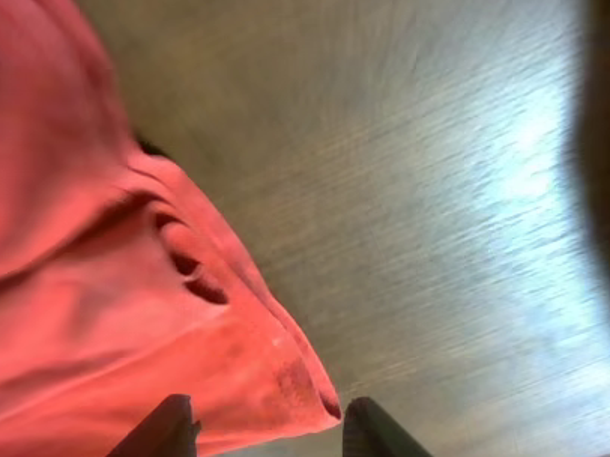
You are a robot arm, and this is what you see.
Would the hand remain short of the orange-red cloth at (29, 293) following a 2 inches forward move along its axis? Yes.
how much to nudge the hand left or right for the orange-red cloth at (29, 293)
In inches, please. Round it. Just the number. Use signs: + is left. +4
